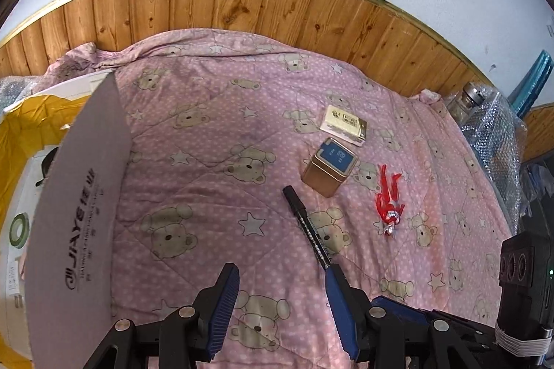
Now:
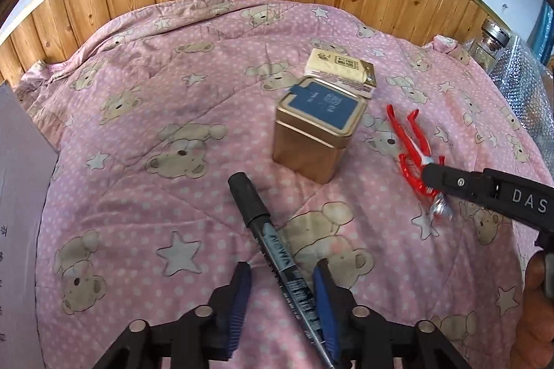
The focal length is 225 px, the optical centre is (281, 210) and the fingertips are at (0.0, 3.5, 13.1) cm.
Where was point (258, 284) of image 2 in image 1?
[295, 244]
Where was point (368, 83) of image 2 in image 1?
[361, 138]
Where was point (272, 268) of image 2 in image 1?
[306, 237]
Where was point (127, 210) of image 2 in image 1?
[214, 195]
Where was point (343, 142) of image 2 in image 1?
[344, 179]
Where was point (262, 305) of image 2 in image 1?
[297, 255]
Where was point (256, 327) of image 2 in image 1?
[293, 266]
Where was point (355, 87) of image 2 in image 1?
[352, 138]
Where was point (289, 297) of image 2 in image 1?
[314, 254]
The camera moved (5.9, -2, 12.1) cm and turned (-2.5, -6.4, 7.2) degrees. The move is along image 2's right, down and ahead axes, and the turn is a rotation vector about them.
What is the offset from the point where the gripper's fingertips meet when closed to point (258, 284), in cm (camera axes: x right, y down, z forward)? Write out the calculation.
Match in image 1: (295, 244)
Lens distortion: small
Without the rotation = (295, 244) rotated by (2.5, 6.4, -7.2) degrees = (324, 231)
Parallax in x = 324 - 258 = 66 px
Pixels from centre = 324 - 281 = 43 px
Depth = (focal length × move right - pixels from centre × move ahead) / parallax = (225 × 5.9 - 43 × 12.1) / 66 = (1327.5 - 520.3) / 66 = 807.2 / 66 = 12.2 cm
Right of the camera ≈ -1.3 cm
Down from the camera ≈ 4.2 cm
From the fingertips = (right, down, depth) - fingertips = (-1.3, 4.2, 12.2) - (0.0, 3.5, 13.1) = (-1.3, 0.7, -0.9) cm
Between the fingers? yes
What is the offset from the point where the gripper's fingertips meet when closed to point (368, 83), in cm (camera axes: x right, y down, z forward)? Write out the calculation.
Match in image 1: (361, 138)
Lens distortion: too large to triangulate
Depth ≈ 18.8 cm
Right of the camera ≈ 8.8 cm
Down from the camera ≈ -12.8 cm
From the fingertips = (right, down, depth) - fingertips = (8.8, -12.8, 18.8) - (0.0, 3.5, 13.1) = (8.8, -16.3, 5.7) cm
Between the fingers? no
